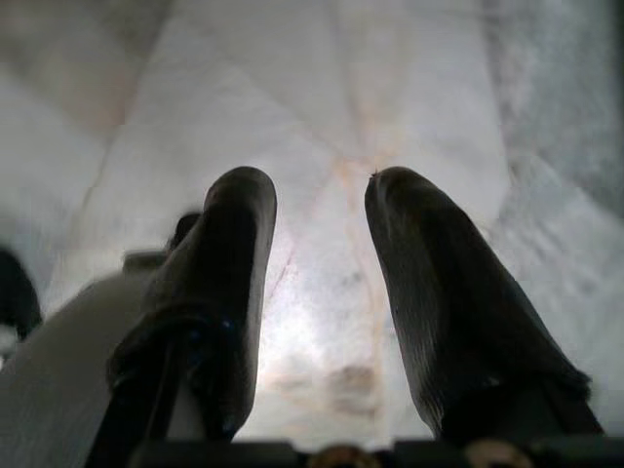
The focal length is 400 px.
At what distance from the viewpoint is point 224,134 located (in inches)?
24.26

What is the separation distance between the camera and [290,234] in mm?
652

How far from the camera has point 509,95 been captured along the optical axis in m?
0.71

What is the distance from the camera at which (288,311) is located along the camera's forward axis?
667 millimetres

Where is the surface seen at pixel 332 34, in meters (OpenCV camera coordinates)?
(0.033, -0.313, 0.631)

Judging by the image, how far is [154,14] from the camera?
0.58 m

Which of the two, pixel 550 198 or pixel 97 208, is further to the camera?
pixel 550 198

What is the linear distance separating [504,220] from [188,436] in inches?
30.36

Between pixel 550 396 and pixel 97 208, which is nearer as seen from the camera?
pixel 550 396

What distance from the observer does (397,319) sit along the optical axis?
0.09m

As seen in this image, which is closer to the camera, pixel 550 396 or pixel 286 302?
pixel 550 396

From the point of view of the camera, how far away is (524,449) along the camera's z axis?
6.1 cm

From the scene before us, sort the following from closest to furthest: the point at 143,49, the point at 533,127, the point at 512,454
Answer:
the point at 512,454 < the point at 143,49 < the point at 533,127

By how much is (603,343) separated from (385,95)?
716mm

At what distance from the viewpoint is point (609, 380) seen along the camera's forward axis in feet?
2.79

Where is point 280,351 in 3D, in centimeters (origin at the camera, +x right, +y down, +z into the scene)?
(-5.6, 21.5, 67.5)

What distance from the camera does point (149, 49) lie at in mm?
584

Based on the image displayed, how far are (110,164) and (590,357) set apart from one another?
1.01 m

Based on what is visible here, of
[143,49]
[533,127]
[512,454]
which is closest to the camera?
[512,454]

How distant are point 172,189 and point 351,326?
14.94 inches

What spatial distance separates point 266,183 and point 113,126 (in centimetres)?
58.8

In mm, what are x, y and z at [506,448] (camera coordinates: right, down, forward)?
(31, 35, 61)

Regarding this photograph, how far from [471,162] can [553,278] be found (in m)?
0.31
